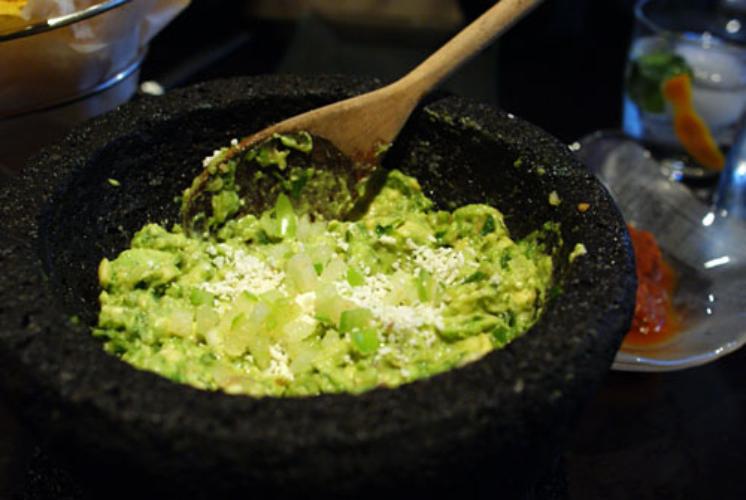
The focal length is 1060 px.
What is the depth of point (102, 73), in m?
0.428
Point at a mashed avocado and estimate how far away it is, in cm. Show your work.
Position in the image: (323, 296)
Endpoints: (99, 318), (551, 273)
Size in pixels = √((551 - 99)² + (318 - 273)²) = 454 px
True size ≈ 15.1 cm
Distance = focal length · true size / size in pixels = 1060 · 15.1 / 454 = 35.3 cm
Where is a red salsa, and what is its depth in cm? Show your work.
Position in the image: (651, 294)
Endpoints: (648, 232), (654, 344)
Size in pixels = √((654 - 648)² + (344 - 232)²) = 112 px
True size ≈ 4.5 cm
Distance = focal length · true size / size in pixels = 1060 · 4.5 / 112 = 42.6 cm
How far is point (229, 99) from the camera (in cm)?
38.9
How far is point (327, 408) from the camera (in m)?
0.288
